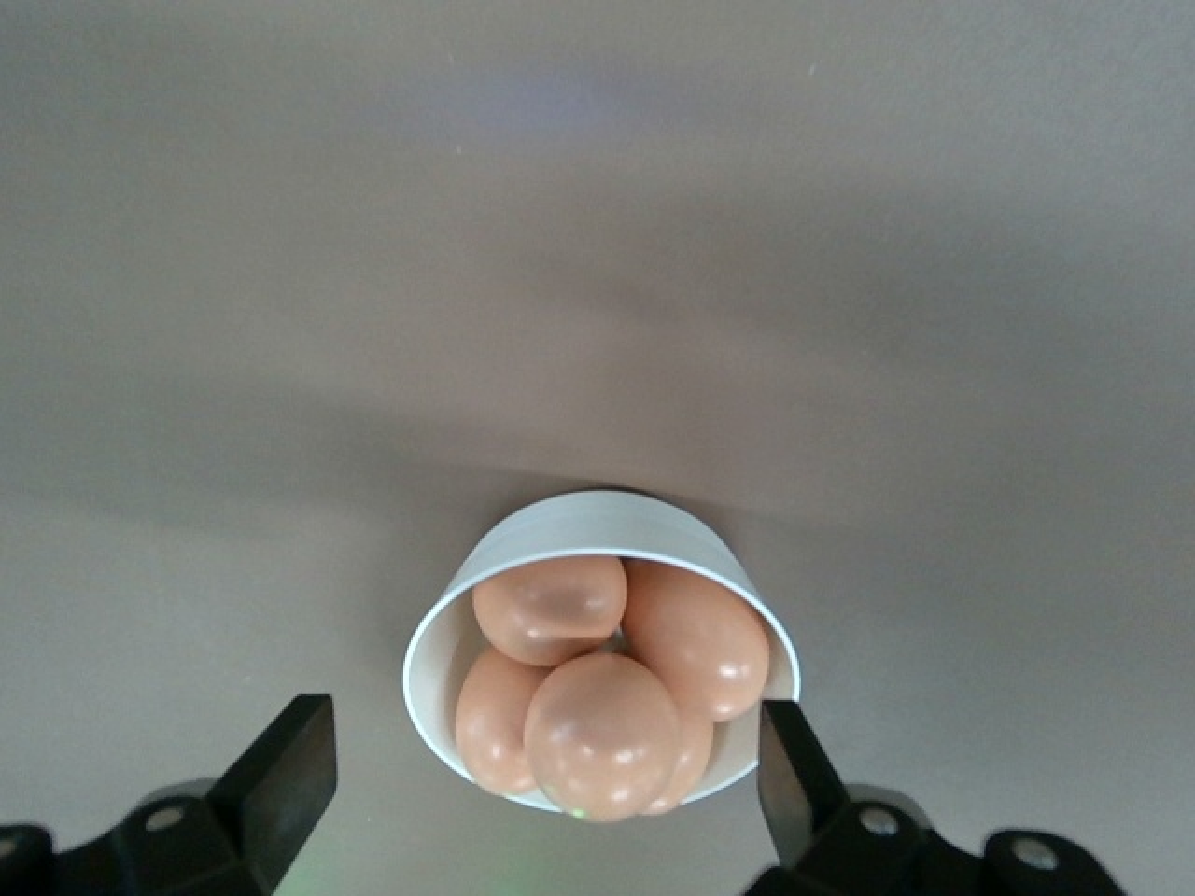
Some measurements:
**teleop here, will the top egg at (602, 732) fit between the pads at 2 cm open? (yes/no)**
no

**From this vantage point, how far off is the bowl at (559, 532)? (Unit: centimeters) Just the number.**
19.9

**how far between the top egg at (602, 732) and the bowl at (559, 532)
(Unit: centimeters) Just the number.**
5.3

